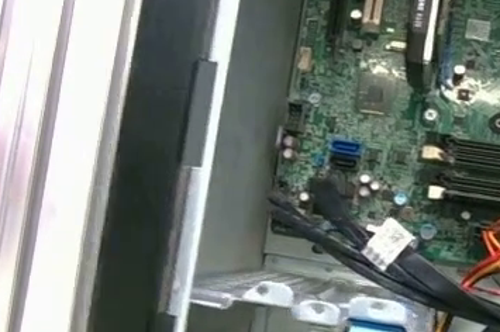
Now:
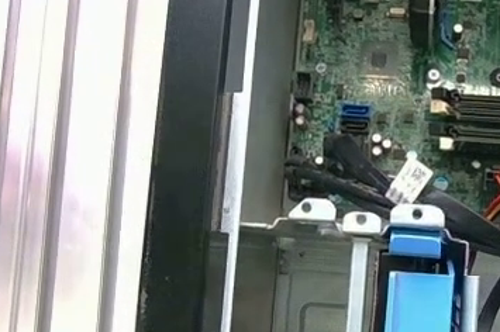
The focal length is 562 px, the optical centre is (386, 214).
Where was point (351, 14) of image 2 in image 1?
[350, 44]
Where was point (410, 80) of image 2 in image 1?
[406, 119]
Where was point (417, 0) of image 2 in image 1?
[412, 48]
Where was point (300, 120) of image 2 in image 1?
[288, 153]
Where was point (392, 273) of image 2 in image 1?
out of view
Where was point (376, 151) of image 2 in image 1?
[363, 192]
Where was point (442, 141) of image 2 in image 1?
[432, 189]
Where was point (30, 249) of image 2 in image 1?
[9, 256]
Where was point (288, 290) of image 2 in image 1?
[264, 322]
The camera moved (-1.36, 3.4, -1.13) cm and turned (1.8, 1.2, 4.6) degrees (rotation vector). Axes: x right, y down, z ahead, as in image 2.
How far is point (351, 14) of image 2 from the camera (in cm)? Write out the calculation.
Same point in image 1: (350, 44)
Lens distortion: small
Without the rotation = (350, 44) rotated by (-1.8, -1.2, -4.6) degrees = (326, 67)
Shift in y = 67 − 14 = 53 px
Pixels from centre = 67 − 214 = -147 px
Depth = (focal length × move down − pixels from centre × move ahead) / shift = (562 × 3.4 − (-147) × (-1.13)) / 53 = (1910.8 − 166.11) / 53 = 1744.69 / 53 = 32.9 cm
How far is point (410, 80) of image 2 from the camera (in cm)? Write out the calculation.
Same point in image 1: (406, 119)
Lens distortion: small
Without the rotation = (406, 119) rotated by (-1.8, -1.2, -4.6) degrees = (387, 136)
Shift in y = 136 − 80 = 56 px
Pixels from centre = 136 − 214 = -78 px
Depth = (focal length × move down − pixels from centre × move ahead) / shift = (562 × 3.4 − (-78) × (-1.13)) / 56 = (1910.8 − 88.14) / 56 = 1822.66 / 56 = 32.5 cm
